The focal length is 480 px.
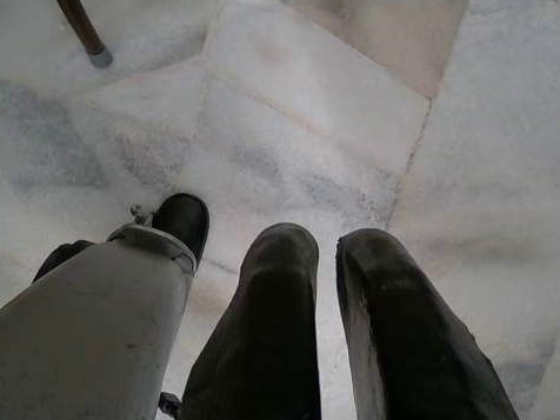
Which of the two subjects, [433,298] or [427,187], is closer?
[433,298]

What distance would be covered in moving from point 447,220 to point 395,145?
134 millimetres

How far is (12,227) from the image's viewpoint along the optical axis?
63.1 cm

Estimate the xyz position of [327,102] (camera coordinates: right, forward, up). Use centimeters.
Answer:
(6.5, 64.0, 14.5)

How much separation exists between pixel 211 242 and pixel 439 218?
1.069ft

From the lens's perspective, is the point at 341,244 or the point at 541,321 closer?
the point at 341,244

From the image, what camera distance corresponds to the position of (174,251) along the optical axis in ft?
1.417

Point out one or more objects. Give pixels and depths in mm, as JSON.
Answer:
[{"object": "floor", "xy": [500, 114], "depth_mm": 659}]

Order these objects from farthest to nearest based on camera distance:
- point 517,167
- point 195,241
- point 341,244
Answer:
1. point 517,167
2. point 195,241
3. point 341,244

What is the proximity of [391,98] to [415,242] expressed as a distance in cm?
20.8

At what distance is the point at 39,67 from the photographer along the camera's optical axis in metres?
0.611

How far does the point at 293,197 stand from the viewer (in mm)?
649

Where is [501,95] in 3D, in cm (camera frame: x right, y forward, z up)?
(31.9, 65.6, 16.4)

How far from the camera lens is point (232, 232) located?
0.649 metres

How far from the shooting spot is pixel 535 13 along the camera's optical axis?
25.54 inches

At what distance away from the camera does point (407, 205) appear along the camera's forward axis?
2.169ft

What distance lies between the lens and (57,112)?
0.618 metres

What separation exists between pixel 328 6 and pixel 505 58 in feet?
0.863
